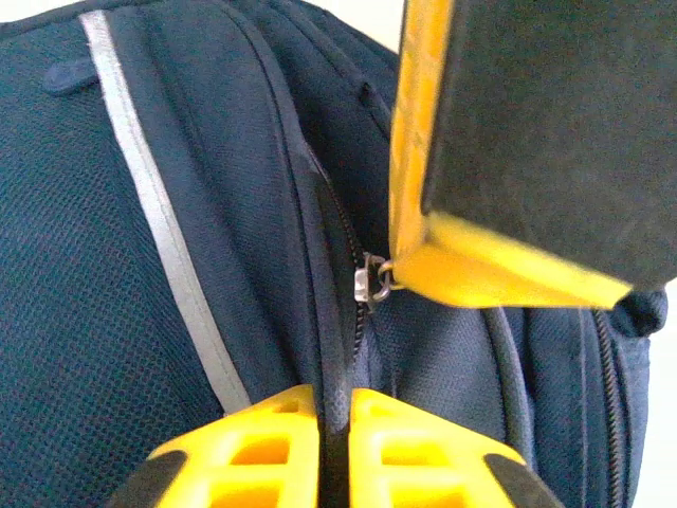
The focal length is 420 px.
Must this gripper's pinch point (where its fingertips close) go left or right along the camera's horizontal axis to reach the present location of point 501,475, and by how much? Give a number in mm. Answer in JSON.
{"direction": "right", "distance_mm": 23}

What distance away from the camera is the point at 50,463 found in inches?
4.17

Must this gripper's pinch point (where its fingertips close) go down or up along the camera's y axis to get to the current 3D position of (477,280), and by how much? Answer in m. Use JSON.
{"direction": "up", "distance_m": 0.031}

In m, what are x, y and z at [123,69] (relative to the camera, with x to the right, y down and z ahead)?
(-0.073, -0.066, 0.144)

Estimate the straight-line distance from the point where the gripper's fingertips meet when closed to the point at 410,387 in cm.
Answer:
2.5

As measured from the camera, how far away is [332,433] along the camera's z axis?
76 millimetres

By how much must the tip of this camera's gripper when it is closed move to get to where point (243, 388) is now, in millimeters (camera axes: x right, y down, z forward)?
(-23, 0, 14)

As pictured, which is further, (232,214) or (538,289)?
(232,214)

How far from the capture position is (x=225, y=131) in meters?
0.128

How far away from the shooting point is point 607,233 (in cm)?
5.3

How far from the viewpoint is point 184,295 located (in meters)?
0.116

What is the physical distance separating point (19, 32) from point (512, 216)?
0.213 metres

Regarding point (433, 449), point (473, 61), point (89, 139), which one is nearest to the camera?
point (473, 61)

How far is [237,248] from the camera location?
0.119m

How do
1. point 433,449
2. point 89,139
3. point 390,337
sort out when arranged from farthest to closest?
point 89,139, point 390,337, point 433,449

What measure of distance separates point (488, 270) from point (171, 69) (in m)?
0.134

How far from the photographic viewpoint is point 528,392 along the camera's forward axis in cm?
11.9

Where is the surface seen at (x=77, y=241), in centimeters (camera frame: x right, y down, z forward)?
(-7.8, -0.5, 12.7)

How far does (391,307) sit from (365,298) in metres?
0.016

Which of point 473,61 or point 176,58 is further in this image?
point 176,58

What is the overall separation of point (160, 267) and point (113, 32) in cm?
9.7

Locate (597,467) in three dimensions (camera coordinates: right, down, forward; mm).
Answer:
(73, 57, 113)

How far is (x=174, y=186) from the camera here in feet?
0.415

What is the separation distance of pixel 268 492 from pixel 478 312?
80mm

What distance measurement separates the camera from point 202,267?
0.387 ft

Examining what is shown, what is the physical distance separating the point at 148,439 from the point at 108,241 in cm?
6.0
